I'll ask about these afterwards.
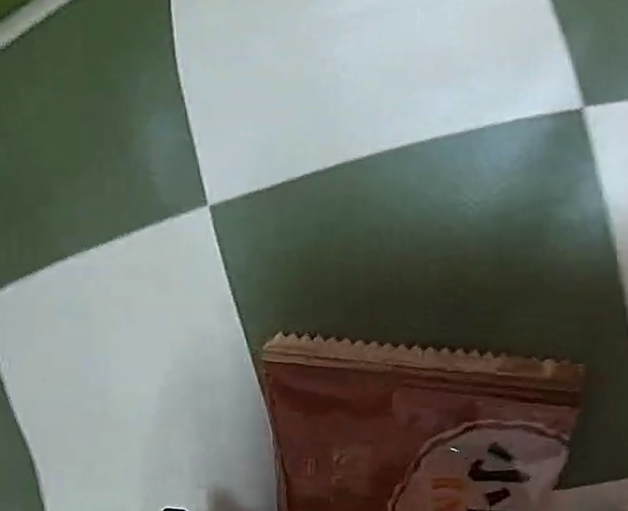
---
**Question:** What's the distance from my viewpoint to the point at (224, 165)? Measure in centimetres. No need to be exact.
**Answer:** 16

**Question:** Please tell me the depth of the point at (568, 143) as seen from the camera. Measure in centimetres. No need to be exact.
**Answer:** 13

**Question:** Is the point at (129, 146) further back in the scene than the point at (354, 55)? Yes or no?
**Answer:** yes

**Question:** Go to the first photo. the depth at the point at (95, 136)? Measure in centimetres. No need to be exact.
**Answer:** 18

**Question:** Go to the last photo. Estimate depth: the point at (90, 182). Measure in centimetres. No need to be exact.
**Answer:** 18

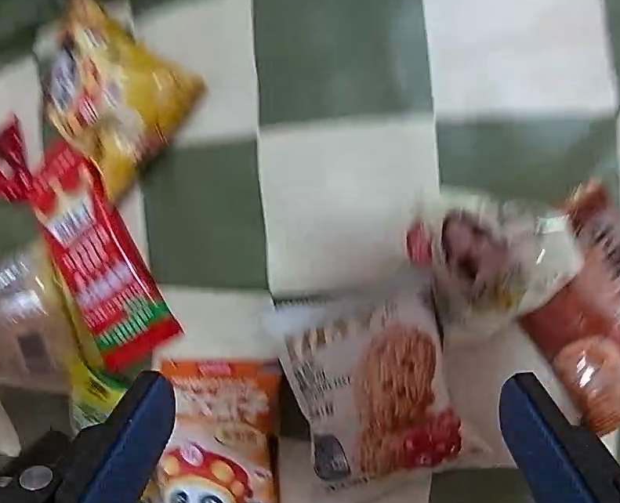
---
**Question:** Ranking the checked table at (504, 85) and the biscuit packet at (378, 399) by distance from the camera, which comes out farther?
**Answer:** biscuit packet

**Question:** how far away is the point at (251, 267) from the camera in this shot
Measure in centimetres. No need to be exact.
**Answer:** 25

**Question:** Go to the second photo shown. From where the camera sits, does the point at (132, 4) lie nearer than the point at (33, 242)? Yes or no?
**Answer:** yes

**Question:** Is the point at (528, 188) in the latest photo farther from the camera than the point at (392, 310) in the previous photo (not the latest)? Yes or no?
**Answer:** yes

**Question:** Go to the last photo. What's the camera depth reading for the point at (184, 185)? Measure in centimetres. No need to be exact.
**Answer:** 26

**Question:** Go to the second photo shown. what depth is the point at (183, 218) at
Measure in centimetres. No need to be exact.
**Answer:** 27

